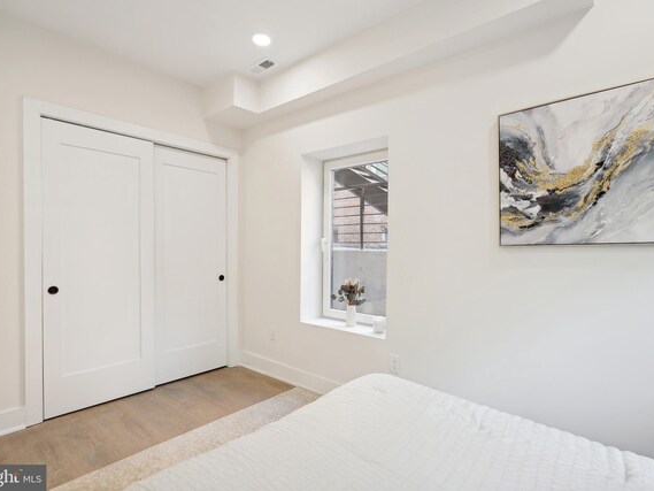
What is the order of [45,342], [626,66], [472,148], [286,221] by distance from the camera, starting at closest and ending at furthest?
[626,66], [472,148], [45,342], [286,221]

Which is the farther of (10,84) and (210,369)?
(210,369)

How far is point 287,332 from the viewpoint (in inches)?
124

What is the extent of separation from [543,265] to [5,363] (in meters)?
3.28

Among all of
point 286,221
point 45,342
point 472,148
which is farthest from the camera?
point 286,221

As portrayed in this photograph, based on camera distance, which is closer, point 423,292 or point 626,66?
point 626,66

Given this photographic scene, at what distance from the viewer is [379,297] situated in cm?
287

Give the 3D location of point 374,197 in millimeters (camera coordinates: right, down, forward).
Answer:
(392, -399, 2924)

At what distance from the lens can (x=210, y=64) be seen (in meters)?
2.86

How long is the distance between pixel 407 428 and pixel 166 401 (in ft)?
7.14

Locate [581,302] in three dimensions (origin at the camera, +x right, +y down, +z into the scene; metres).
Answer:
(1.25, 0.28, 1.72)

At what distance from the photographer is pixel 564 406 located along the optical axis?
1764 mm

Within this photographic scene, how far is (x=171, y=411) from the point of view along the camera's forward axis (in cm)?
258

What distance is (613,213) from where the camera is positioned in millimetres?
1604

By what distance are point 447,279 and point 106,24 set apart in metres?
2.78

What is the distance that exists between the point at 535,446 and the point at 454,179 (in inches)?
57.8

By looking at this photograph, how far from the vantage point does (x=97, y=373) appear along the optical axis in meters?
2.68

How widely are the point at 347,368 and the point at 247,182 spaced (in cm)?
203

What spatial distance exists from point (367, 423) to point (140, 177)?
2.61 metres

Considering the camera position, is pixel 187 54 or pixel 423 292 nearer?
pixel 423 292

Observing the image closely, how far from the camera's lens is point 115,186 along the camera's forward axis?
9.15 feet

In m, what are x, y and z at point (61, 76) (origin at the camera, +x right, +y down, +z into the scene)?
(-1.86, -1.18, 2.52)

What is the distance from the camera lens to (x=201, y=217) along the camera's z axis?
11.0 feet
